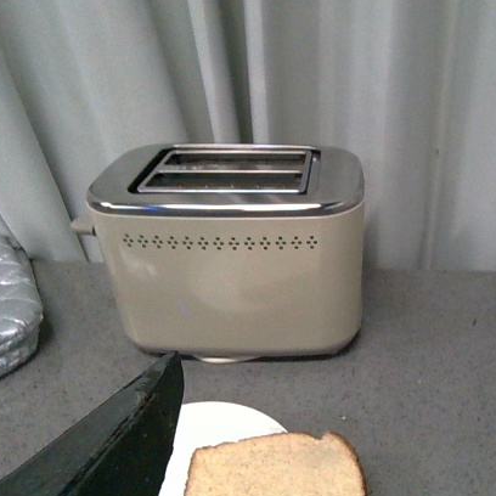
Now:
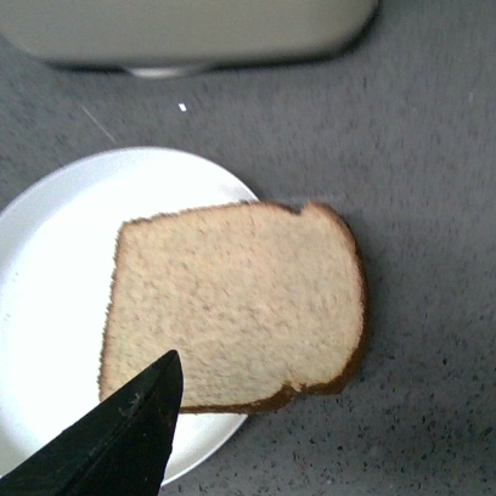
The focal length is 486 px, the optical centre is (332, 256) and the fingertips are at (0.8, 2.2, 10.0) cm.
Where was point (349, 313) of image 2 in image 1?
out of view
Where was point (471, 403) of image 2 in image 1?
out of view
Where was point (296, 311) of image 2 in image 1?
out of view
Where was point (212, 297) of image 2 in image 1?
[260, 493]
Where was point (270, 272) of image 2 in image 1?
[302, 475]
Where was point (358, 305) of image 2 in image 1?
[361, 491]
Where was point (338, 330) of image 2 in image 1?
out of view
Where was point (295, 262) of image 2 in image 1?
[318, 468]
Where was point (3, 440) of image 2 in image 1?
out of view
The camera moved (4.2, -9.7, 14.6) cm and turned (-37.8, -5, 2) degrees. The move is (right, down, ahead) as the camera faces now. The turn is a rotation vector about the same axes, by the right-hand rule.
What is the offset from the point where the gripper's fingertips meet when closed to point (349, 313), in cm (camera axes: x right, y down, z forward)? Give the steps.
In image 1: out of view, so can't triangulate
Estimated depth: about 21.5 cm
Right of the camera = (x - centre x) * depth / focal length = (349 - 332) * 21.5 / 486 = 0.8 cm
Down from the camera = (y - centre y) * depth / focal length = (313 - 256) * 21.5 / 486 = 2.5 cm
Offset = (right, down, depth) - fingertips = (0.8, 2.5, 21.5) - (0.8, 2.2, 10.0) = (0.0, 0.3, 11.5) cm
Would the fingertips close on that exact spot? no
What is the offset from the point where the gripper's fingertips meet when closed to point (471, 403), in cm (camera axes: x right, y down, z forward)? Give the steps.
In image 1: out of view, so can't triangulate
Estimated depth: about 23.2 cm
Right of the camera = (x - centre x) * depth / focal length = (471 - 332) * 23.2 / 486 = 6.6 cm
Down from the camera = (y - centre y) * depth / focal length = (403 - 256) * 23.2 / 486 = 7.0 cm
Offset = (right, down, depth) - fingertips = (6.6, 7.0, 23.2) - (0.8, 2.2, 10.0) = (5.8, 4.8, 13.2) cm
Would the fingertips close on that exact spot? no
